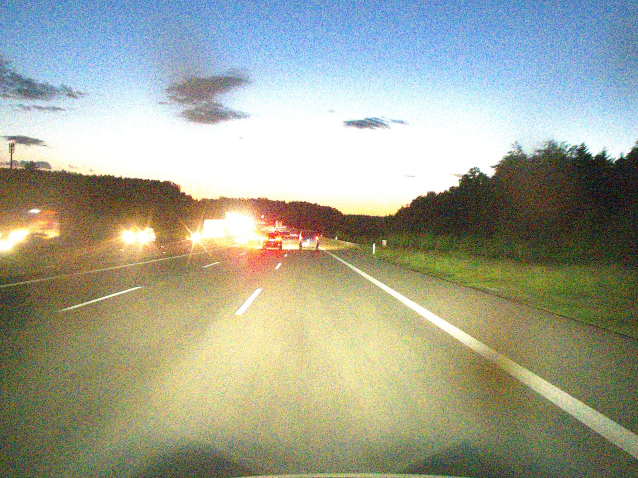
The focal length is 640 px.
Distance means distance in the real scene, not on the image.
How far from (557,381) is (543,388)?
0.42 m

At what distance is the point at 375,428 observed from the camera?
5400 millimetres

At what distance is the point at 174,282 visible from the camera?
21220mm

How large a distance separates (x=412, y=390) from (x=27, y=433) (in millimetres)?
3565

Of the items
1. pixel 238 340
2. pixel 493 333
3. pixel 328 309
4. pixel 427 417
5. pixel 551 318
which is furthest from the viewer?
pixel 328 309

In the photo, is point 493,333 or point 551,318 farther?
point 551,318

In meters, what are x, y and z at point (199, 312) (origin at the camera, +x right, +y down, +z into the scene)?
(-2.43, 1.43, 13.14)

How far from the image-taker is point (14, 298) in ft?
50.5

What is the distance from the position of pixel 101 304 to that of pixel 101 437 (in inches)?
384

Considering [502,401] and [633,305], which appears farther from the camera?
[633,305]

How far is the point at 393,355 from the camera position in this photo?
8.65 meters

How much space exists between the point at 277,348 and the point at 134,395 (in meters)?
3.01

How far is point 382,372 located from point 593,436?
2.79 metres

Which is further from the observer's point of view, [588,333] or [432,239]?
[432,239]

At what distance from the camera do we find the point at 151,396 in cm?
630

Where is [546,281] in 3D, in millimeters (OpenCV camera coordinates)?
(7430, 1335, 21002)

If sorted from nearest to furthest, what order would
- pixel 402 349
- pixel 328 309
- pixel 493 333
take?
pixel 402 349 < pixel 493 333 < pixel 328 309

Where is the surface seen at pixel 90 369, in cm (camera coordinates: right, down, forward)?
(-260, 142, 737)

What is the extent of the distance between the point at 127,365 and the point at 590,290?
14782 mm

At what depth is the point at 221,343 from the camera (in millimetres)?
9317

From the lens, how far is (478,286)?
2222 cm

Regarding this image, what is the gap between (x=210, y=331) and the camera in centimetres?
1066

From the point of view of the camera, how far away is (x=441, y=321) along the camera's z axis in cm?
1230
